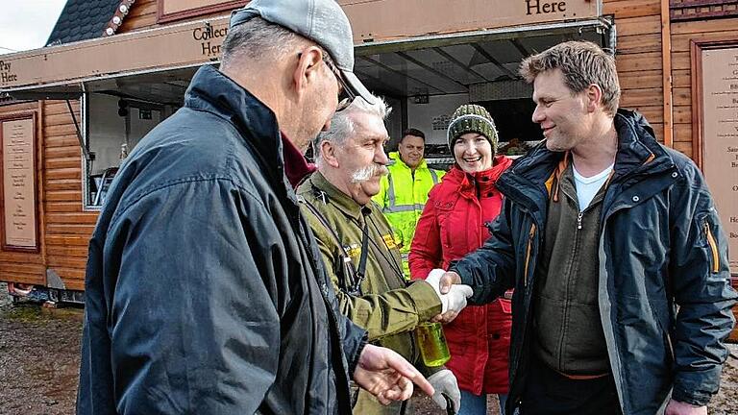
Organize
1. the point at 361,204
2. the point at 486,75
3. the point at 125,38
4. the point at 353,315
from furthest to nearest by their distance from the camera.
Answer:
the point at 486,75
the point at 125,38
the point at 361,204
the point at 353,315

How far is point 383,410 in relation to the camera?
228 cm

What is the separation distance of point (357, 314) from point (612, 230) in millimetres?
959

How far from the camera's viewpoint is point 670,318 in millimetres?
2135

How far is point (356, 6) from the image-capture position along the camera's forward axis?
5027mm

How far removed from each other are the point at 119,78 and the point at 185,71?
1.00m

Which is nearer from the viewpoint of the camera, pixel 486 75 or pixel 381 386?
pixel 381 386

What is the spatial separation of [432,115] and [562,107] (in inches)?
282

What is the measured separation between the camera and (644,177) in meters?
2.09

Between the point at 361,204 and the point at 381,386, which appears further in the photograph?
the point at 361,204

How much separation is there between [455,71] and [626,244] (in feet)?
18.8

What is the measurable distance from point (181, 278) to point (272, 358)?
24 centimetres

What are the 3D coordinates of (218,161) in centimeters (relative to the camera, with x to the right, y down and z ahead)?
(-27, -8, 104)

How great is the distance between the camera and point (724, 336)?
2053 millimetres

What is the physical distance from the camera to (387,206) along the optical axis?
5227mm

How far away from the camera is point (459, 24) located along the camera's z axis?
4605 millimetres

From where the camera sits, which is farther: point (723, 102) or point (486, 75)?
point (486, 75)

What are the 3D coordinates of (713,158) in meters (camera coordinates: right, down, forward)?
(2.94, -0.42, 5.03)

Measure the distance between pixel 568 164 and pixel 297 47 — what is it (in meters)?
1.50

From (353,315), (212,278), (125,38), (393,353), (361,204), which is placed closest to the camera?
(212,278)

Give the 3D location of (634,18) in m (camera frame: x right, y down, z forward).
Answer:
(2.40, -1.70, 5.32)

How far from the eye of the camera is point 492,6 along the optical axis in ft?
14.7

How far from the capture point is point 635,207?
2082 millimetres
